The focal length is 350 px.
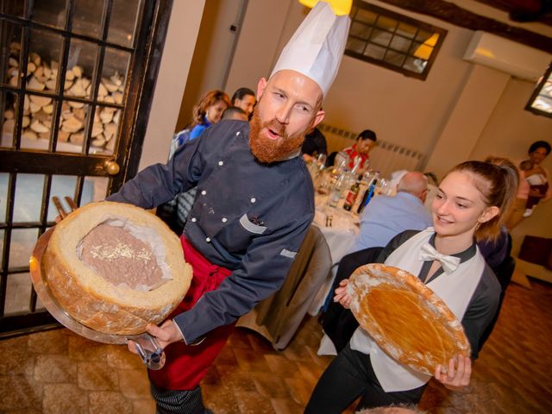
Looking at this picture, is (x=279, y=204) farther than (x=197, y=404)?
No

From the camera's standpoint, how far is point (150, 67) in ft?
6.95

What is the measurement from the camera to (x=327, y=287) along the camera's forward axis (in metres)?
3.19

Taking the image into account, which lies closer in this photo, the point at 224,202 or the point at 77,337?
the point at 224,202

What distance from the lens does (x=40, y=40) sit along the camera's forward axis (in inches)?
118

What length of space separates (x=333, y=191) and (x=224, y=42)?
12.3 ft

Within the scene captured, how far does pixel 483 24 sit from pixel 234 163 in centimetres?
749

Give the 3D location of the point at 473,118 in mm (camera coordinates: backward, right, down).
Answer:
(-7309, 4116, -1847)

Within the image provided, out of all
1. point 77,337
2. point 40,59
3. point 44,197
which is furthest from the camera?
point 40,59

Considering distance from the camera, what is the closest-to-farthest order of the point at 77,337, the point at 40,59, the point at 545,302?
the point at 77,337 → the point at 40,59 → the point at 545,302

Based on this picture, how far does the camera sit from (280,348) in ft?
9.45

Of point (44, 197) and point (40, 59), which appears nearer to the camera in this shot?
point (44, 197)

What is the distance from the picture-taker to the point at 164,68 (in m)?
2.20

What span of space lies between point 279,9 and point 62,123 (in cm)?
421

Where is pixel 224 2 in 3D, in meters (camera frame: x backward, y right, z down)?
(-5.50, -0.81, -3.22)

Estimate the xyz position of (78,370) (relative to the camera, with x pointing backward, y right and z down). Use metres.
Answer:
(-2.18, -1.23, 1.02)

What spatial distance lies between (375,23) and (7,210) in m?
6.82

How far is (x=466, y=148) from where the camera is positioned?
7.52m

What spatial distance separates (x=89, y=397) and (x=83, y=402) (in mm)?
41

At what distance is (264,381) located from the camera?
8.48 ft

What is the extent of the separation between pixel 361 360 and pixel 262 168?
108 centimetres

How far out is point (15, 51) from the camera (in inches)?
114

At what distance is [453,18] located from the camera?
263 inches
